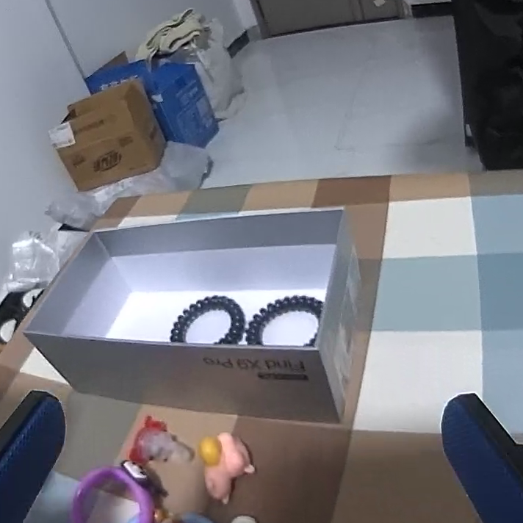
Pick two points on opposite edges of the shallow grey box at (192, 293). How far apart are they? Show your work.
True size ≈ 11.2 cm
Edges: (182, 408), (200, 219)
Apparent size = √((200 − 182)² + (408 − 219)²) = 190 px
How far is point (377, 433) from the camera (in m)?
0.199
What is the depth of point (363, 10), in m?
2.107
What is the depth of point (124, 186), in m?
1.165
